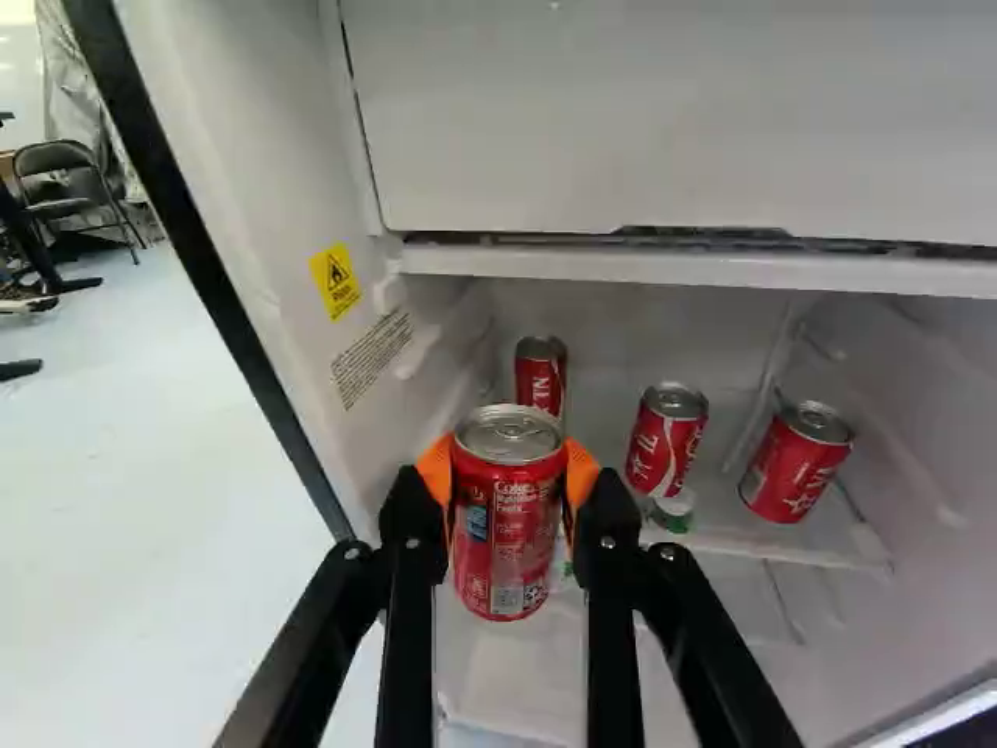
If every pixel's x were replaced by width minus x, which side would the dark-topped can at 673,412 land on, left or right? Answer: left
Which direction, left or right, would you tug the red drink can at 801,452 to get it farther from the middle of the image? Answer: right
